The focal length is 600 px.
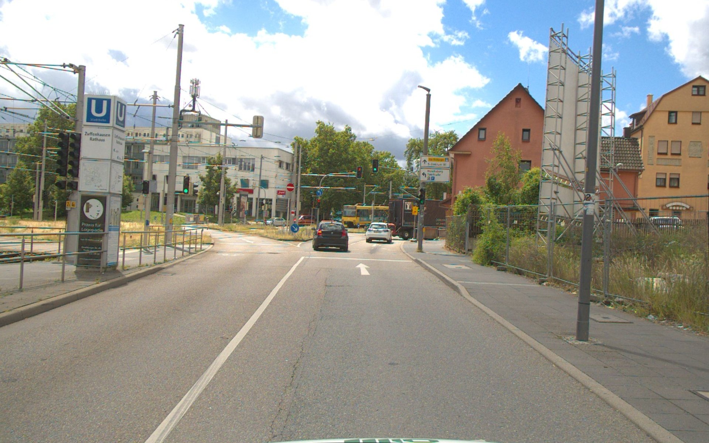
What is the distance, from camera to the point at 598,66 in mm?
7934

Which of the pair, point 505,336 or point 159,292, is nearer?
point 505,336

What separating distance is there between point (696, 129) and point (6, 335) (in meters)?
66.0

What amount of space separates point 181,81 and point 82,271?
16.8 m

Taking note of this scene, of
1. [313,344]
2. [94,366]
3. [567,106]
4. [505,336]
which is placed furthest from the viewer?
[567,106]

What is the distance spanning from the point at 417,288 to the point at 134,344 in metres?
7.71

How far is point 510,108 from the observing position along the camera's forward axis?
43.2 metres

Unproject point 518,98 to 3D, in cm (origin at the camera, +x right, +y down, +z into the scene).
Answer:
(1148, -826, 4322)

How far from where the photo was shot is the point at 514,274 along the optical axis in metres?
17.2

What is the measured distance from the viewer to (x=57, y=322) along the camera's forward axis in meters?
8.29

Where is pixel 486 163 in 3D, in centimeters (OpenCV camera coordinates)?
(921, -378, 4342)

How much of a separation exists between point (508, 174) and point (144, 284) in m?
28.3

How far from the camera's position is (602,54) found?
796 centimetres

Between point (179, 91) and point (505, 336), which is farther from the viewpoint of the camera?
point (179, 91)

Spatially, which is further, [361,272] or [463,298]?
[361,272]

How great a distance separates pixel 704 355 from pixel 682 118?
61465mm

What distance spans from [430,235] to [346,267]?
1375 inches

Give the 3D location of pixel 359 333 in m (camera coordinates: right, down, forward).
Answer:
(-0.01, 1.50, 8.14)

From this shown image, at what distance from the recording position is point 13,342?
693 centimetres

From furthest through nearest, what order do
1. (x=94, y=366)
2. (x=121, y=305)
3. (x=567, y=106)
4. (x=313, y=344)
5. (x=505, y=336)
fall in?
(x=567, y=106) > (x=121, y=305) > (x=505, y=336) > (x=313, y=344) > (x=94, y=366)

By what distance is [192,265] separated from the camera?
1789cm

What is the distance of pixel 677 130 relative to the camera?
60.5 metres

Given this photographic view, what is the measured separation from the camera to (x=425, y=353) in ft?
22.8
